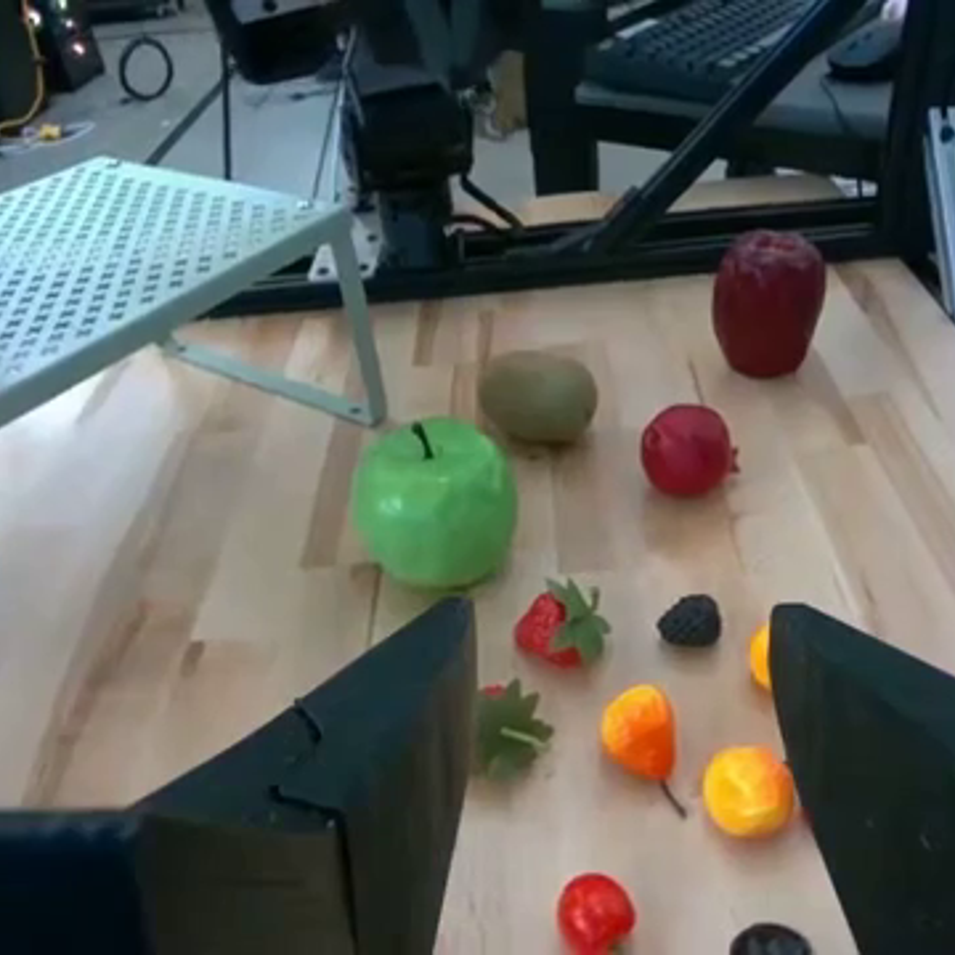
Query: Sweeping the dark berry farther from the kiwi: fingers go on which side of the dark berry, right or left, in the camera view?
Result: left
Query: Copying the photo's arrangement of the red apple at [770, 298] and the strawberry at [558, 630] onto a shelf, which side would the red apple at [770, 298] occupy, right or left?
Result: right
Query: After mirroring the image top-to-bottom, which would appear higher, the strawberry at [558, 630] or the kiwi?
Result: the strawberry
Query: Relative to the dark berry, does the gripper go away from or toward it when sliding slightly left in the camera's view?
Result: away from
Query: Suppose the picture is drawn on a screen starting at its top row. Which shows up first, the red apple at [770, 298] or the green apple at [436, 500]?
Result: the red apple
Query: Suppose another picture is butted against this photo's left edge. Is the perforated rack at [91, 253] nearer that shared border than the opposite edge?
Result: yes
